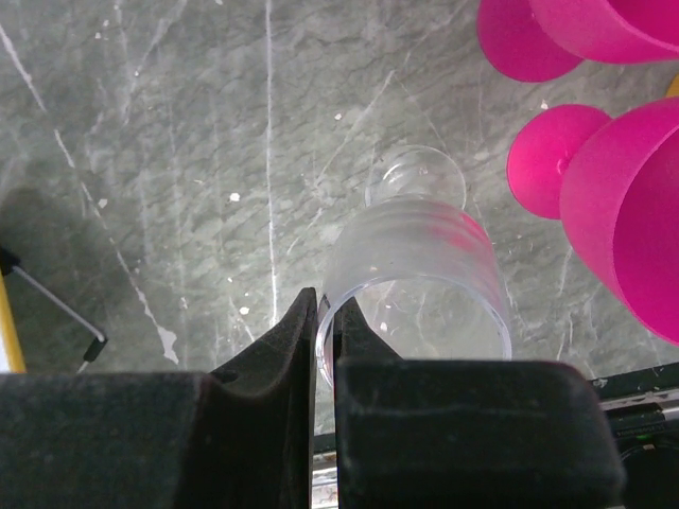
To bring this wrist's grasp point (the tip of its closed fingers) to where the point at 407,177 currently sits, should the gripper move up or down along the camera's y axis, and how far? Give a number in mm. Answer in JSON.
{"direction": "up", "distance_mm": 68}

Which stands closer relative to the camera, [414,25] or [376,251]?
[376,251]

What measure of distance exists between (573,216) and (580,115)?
145 mm

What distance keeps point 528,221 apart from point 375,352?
23.6 cm

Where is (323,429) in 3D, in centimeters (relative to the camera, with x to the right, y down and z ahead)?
(-0.4, 3.0, 7.1)

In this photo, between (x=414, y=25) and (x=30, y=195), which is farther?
(x=30, y=195)

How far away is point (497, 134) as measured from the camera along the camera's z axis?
0.274m

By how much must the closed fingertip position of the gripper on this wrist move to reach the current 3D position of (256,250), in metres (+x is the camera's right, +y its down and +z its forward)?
(-0.068, -0.017, 0.174)

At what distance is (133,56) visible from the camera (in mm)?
290

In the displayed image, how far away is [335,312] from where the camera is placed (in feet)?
0.396

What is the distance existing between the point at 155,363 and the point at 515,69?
1.206ft

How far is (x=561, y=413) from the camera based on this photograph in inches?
1.26

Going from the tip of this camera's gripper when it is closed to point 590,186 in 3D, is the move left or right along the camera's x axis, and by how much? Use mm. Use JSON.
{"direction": "right", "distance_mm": 87}

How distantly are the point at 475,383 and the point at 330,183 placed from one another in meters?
0.273

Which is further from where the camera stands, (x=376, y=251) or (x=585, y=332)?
(x=585, y=332)

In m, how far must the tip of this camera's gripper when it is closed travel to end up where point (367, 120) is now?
0.171

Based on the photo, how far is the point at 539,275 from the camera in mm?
299

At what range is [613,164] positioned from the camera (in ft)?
0.434

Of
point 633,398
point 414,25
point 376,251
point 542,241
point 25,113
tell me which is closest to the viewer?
point 376,251

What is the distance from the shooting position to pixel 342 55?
27.2 cm

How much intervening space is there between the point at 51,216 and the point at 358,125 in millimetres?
263

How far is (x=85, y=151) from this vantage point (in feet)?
1.041

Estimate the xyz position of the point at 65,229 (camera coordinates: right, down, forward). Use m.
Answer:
(-0.233, -0.018, 0.341)

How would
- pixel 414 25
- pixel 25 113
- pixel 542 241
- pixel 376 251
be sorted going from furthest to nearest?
pixel 25 113 > pixel 542 241 > pixel 414 25 > pixel 376 251

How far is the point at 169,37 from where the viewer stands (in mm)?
283

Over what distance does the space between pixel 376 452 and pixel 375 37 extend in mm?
280

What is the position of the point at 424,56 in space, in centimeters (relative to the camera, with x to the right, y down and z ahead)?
(4.9, -12.5, 26.5)
